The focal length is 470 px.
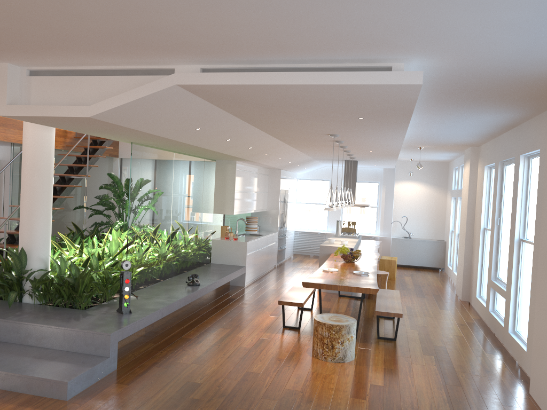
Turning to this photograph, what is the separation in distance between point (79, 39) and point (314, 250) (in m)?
10.7

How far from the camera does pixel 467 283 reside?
8.30 metres

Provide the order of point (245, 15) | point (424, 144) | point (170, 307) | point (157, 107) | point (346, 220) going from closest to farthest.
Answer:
1. point (245, 15)
2. point (157, 107)
3. point (170, 307)
4. point (424, 144)
5. point (346, 220)

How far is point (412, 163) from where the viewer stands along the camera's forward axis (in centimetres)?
1223

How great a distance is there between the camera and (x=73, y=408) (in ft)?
12.0

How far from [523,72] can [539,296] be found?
2071 millimetres

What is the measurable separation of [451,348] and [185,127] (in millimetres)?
3989

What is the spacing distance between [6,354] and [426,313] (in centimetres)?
562

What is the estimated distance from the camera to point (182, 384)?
420cm

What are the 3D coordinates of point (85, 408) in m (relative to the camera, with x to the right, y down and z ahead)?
(-1.45, 1.57, 3.66)

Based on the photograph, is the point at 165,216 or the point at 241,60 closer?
the point at 241,60

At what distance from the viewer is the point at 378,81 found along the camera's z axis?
3.26 m

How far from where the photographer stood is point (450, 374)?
4.77m

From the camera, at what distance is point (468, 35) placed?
107 inches

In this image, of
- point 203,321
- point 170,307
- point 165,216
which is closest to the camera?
point 170,307

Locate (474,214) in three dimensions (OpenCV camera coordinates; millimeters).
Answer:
(3497, 163, 8258)

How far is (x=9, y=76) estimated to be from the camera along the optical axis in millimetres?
3979

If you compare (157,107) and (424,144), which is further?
(424,144)

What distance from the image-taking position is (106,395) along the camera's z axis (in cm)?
390

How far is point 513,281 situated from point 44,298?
17.8 feet

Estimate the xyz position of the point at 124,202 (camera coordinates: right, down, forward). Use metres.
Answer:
(-2.83, -0.05, 9.01)

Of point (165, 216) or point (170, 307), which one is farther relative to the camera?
point (165, 216)

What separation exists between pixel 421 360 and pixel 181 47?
4.03 metres
